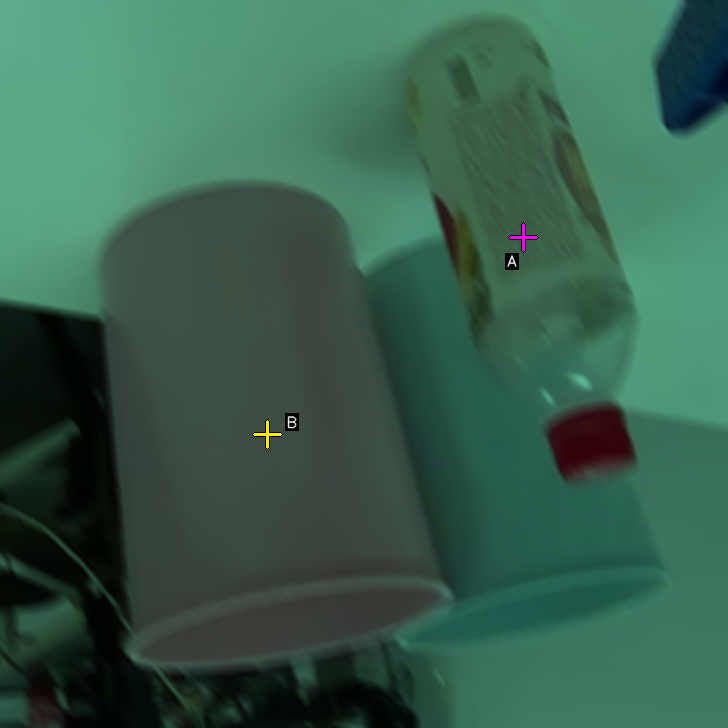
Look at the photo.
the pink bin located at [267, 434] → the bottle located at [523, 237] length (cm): 14.7
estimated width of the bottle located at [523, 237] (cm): 6.6
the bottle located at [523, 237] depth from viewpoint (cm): 40.4
